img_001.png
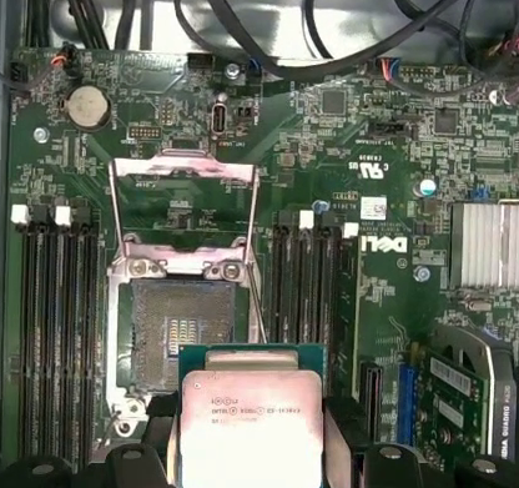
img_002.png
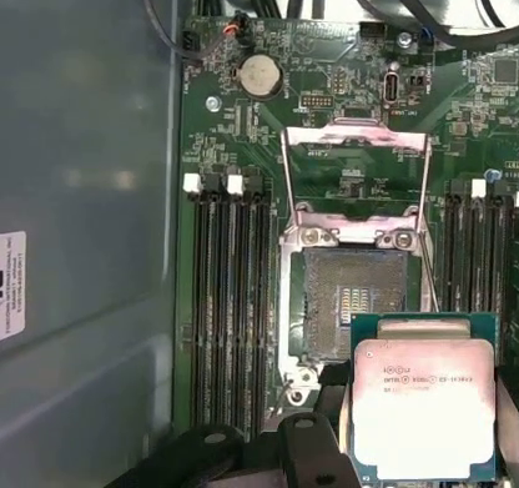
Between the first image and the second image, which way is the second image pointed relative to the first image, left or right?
Left

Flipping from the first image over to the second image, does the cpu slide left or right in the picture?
Right

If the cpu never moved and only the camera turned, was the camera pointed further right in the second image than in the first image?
No

